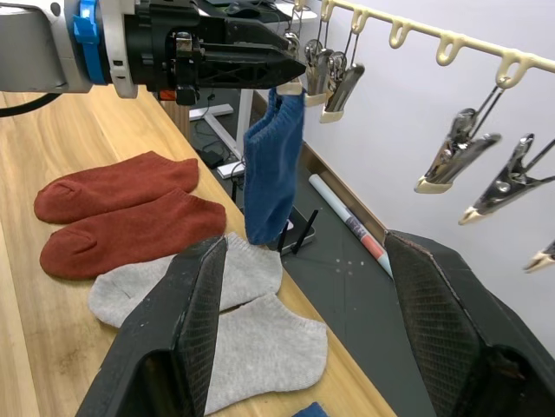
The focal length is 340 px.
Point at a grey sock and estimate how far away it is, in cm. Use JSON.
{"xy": [270, 349], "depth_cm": 32.2}
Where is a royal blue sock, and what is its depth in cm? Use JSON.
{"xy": [274, 139], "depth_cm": 32.0}
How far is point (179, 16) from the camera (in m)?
0.20
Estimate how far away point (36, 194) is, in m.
0.42
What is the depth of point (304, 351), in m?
0.33
